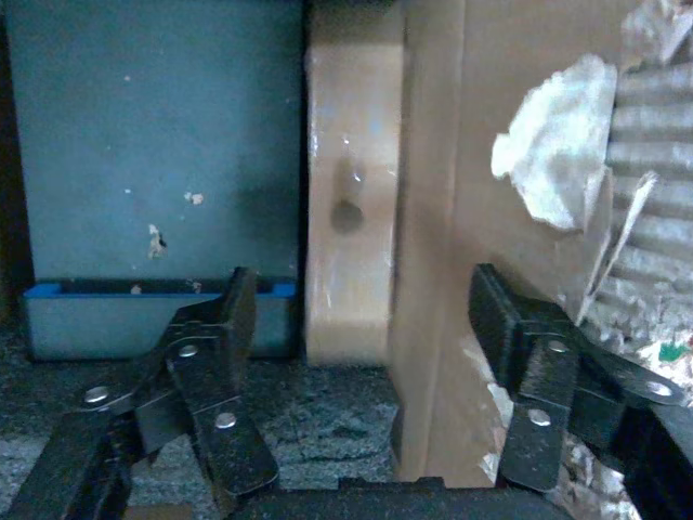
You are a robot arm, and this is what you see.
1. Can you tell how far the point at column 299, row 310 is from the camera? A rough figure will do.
27 centimeters.
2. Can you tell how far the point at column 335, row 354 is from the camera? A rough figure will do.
27 centimeters.
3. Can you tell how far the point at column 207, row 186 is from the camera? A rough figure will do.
26 centimeters.
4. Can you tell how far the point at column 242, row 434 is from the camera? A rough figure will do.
8 centimeters.
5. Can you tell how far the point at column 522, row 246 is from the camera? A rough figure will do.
15 centimeters.
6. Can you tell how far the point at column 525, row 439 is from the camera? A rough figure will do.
8 centimeters.
